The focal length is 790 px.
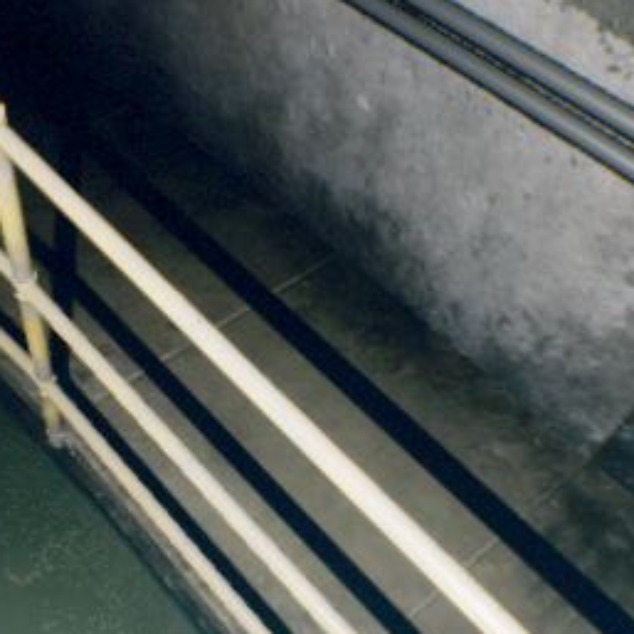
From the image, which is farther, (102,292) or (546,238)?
(102,292)

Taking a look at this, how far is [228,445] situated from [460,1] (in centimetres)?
151

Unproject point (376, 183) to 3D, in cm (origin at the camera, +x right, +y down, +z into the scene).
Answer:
(19, -46, 306)

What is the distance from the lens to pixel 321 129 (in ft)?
10.2

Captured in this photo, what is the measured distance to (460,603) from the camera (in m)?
1.18

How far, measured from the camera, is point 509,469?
2.82 meters

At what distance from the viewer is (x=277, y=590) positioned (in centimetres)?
238

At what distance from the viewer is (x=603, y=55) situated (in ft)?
7.35

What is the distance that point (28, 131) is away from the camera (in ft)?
11.9

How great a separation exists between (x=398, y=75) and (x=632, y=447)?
144 centimetres

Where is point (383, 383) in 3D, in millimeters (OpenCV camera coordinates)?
(230, 265, 2986)

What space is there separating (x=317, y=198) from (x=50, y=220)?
1108mm

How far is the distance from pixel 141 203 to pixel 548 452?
1919 millimetres

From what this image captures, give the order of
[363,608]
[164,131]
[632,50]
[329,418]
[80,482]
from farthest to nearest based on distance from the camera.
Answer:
[164,131]
[80,482]
[329,418]
[363,608]
[632,50]

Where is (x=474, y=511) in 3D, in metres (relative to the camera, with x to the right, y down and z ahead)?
(0.52, 0.67, 2.69)

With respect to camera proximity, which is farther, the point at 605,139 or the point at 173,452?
the point at 605,139

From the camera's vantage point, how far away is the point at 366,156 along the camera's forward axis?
304 centimetres

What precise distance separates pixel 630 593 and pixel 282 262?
1750 millimetres

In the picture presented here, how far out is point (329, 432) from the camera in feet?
9.19

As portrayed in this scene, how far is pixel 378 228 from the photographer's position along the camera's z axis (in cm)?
316

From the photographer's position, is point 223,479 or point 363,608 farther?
point 223,479

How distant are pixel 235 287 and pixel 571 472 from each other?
4.66ft

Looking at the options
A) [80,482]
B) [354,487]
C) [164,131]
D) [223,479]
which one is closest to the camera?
[354,487]
